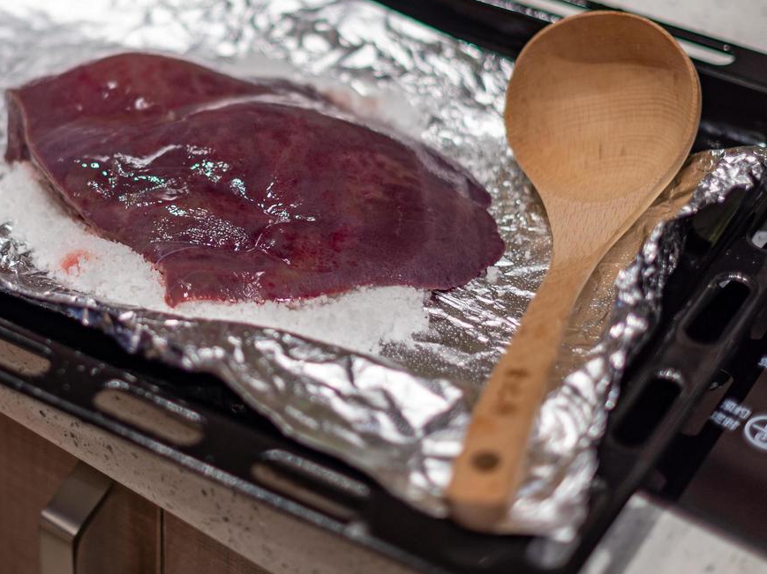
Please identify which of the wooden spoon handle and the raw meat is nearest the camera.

the wooden spoon handle

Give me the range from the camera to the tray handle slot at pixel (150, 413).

20.6 inches

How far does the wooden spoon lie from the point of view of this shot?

23.8 inches

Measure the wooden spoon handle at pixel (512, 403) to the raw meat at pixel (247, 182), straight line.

5.9 inches

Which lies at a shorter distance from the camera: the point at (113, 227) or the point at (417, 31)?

the point at (113, 227)

